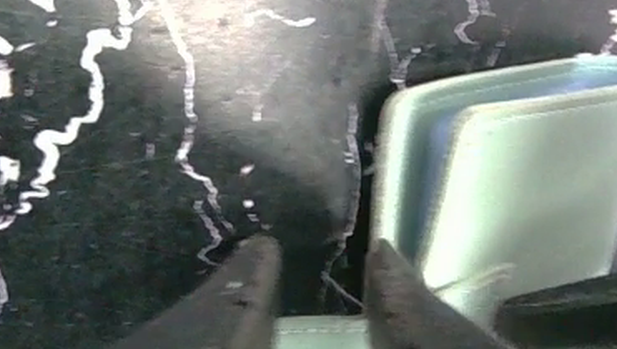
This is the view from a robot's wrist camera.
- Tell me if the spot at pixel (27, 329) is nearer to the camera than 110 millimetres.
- No
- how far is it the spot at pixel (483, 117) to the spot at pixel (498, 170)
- 15 millimetres
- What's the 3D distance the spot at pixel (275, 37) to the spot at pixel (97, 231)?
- 47 millimetres
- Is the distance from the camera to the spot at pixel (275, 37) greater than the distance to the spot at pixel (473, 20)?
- No
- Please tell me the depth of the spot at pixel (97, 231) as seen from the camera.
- 130 millimetres
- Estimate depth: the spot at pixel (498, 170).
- 149 millimetres
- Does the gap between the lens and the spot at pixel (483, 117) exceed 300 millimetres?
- No
